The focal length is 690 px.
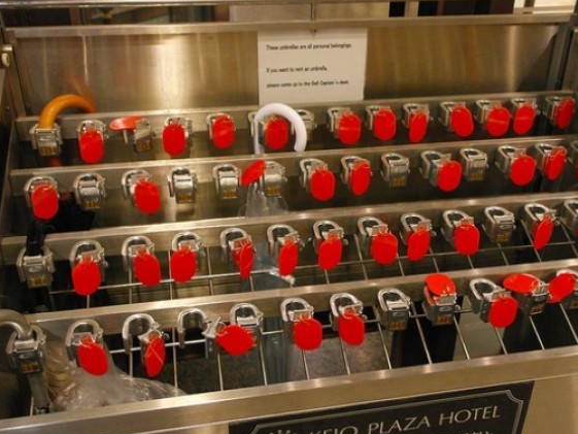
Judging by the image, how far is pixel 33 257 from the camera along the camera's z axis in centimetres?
117

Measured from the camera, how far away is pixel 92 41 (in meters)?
1.43

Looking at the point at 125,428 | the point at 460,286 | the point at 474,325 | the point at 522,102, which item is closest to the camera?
the point at 125,428

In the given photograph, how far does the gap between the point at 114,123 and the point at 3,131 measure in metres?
0.21

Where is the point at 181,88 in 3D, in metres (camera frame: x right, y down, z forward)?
(-0.23, -0.28, 1.51)

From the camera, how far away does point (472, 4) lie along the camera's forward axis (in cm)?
172

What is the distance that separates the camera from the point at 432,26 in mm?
1516

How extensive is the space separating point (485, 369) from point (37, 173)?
0.89m

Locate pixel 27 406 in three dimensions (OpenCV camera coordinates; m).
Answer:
(-0.48, 0.35, 1.27)

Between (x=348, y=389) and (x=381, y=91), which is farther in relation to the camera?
(x=381, y=91)

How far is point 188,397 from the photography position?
3.34ft

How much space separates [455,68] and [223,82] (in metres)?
0.54

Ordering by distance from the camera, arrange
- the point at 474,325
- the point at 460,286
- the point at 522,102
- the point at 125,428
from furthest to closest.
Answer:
the point at 474,325, the point at 522,102, the point at 460,286, the point at 125,428

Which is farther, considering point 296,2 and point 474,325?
point 474,325

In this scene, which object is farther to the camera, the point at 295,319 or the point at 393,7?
the point at 393,7

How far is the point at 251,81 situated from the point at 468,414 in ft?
2.72

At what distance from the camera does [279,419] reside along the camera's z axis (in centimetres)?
106

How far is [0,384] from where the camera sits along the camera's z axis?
3.78 feet

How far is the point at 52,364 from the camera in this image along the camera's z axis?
123 centimetres

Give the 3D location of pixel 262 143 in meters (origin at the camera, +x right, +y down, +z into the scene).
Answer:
(-0.06, -0.15, 1.44)

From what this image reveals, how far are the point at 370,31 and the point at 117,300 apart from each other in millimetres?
864

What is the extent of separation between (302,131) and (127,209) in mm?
488

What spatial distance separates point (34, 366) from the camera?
3.51ft
